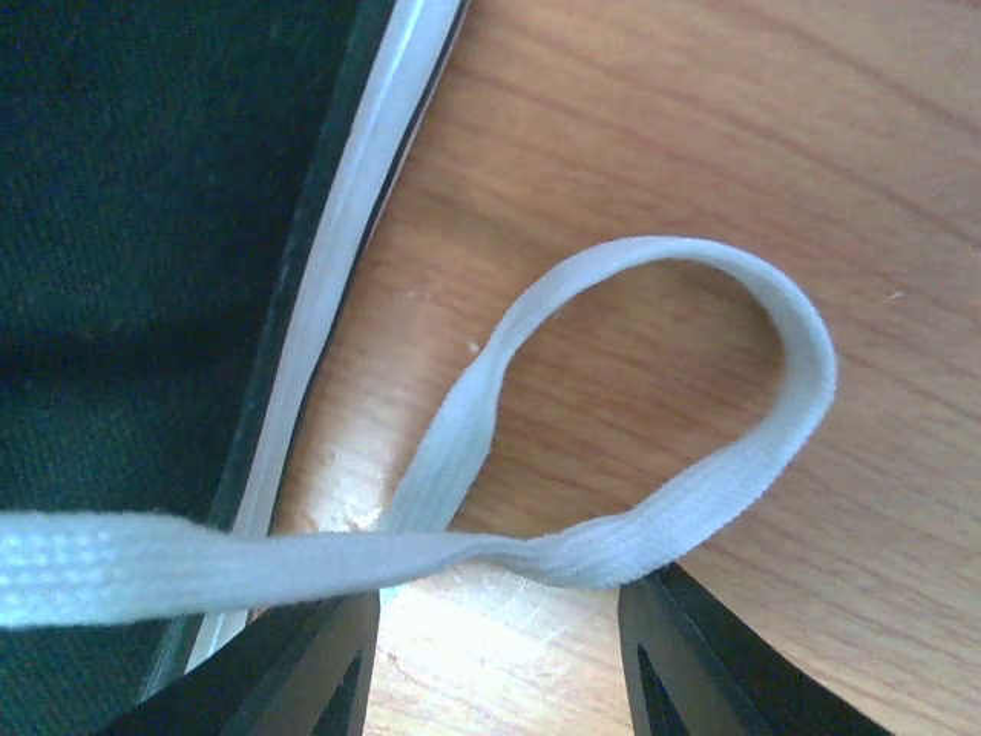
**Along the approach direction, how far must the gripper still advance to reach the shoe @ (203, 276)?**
1 centimeter.

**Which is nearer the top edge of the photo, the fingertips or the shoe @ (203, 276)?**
The shoe @ (203, 276) is nearer the top of the photo than the fingertips.

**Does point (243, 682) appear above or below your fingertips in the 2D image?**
In the 2D image, point (243, 682) is below the fingertips.

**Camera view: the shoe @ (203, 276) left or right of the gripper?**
Left.

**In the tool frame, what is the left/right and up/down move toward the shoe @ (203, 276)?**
Move 4.2 cm left and 4.7 cm up.

